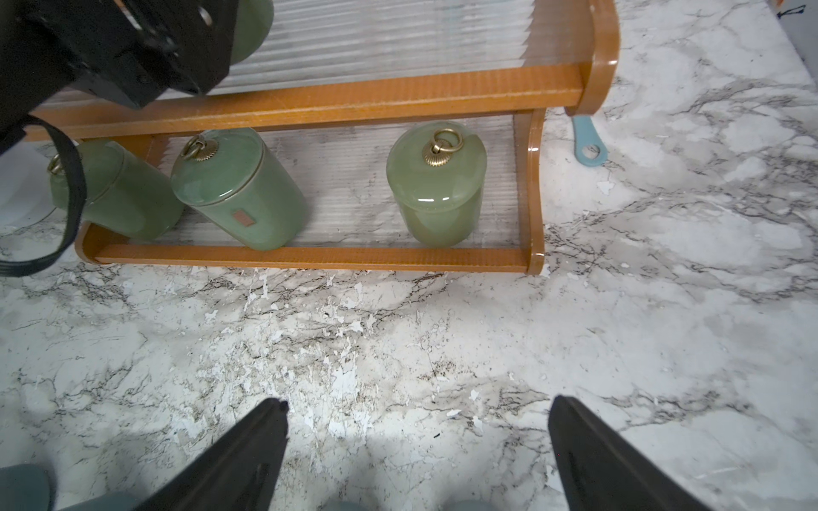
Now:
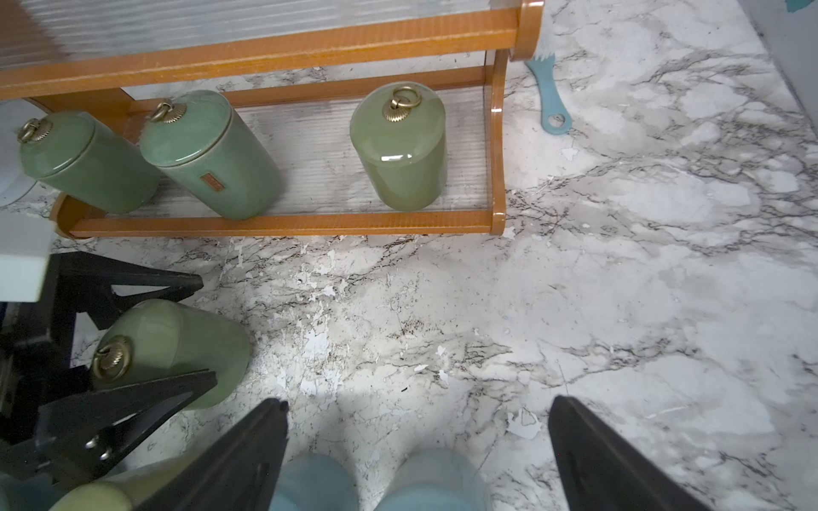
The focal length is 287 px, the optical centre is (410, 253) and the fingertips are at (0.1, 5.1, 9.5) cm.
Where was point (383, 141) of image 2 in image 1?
[421, 183]
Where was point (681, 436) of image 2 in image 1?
[734, 500]
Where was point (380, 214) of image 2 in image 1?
[409, 249]
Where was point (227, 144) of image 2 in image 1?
[258, 182]
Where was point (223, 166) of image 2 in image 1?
[253, 202]
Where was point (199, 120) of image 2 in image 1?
[231, 158]
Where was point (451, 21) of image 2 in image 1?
[510, 77]
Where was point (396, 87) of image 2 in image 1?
[435, 127]
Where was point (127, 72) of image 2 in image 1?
[166, 120]
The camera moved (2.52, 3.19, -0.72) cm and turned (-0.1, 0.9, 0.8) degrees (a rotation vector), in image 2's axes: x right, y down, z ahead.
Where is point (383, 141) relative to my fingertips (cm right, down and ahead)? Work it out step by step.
In image 1: (421, 183)
Lens distortion: small
Corrected for the turn = (421, 183) rotated by (0.1, -0.9, -0.8) degrees = (416, 182)
Disparity in y = 182 - 141 = 41 px
Pixels from centre = 182 - 253 = -71 px
Depth = (focal length * move down - pixels from centre * move ahead) / disparity = (287 * 3.19 - (-71) * (-0.72)) / 41 = (915.53 - 51.12) / 41 = 864.41 / 41 = 21.1 cm
Right of the camera ~ -2.0 cm
Down from the camera ~ -7.7 cm
From the fingertips = (right, down, depth) - fingertips = (-2.0, -7.7, 21.1) - (0.1, 5.1, 9.5) = (-2.1, -12.8, 11.6) cm
Is that point where the fingertips would close? no
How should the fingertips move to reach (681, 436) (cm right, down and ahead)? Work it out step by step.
In image 1: (734, 500)
Lens distortion: small
Corrected for the turn = (734, 500) rotated by (0.1, -0.9, -0.8) degrees = (727, 490)
Disparity in y = 490 - 436 = 54 px
Pixels from centre = 490 - 253 = 237 px
Depth = (focal length * move down - pixels from centre * move ahead) / disparity = (287 * 3.19 - 237 * (-0.72)) / 54 = (915.53 - (-170.64)) / 54 = 1086.17 / 54 = 20.1 cm
Right of the camera ~ 19.0 cm
Down from the camera ~ 12.0 cm
From the fingertips = (right, down, depth) - fingertips = (19.0, 12.0, 20.1) - (0.1, 5.1, 9.5) = (18.9, 6.9, 10.6) cm
Is that point where the fingertips would close? no
